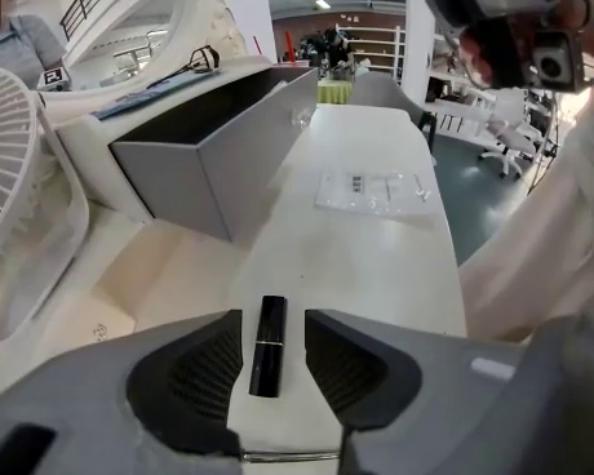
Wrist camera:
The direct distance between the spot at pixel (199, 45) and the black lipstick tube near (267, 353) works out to forty-four centimetres.
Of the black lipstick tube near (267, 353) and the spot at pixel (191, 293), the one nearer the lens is the black lipstick tube near (267, 353).
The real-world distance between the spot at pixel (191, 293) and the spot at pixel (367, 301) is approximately seventeen centimetres.
